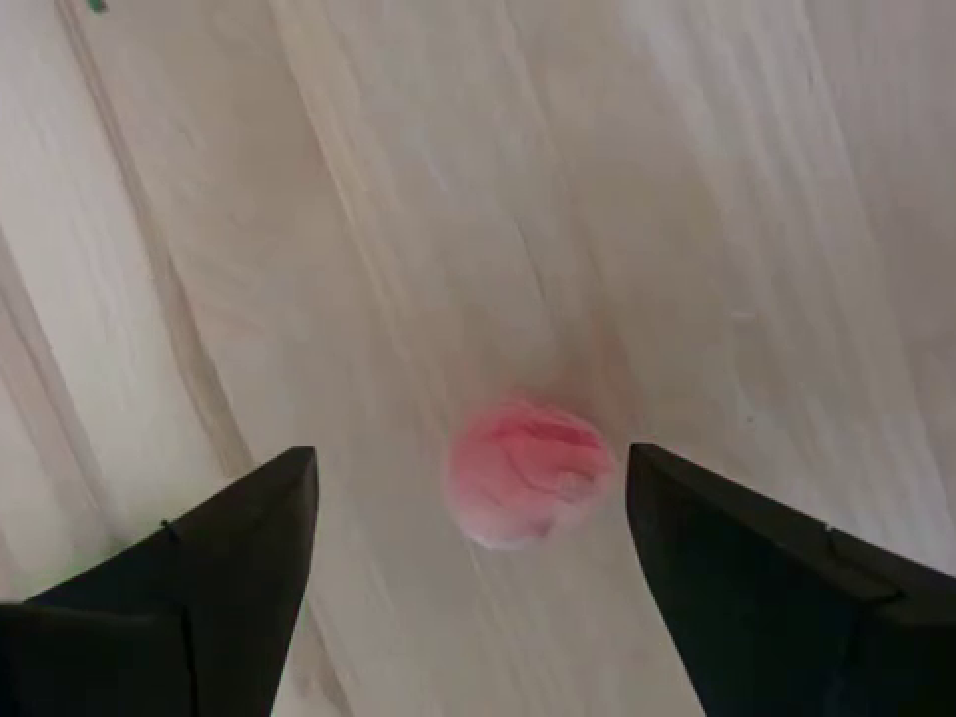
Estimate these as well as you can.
Prompt: Do you know how far the fingertips are from the small pink-red fruit at (530, 473)? Report lengths in mm. Number only.
Response: 13

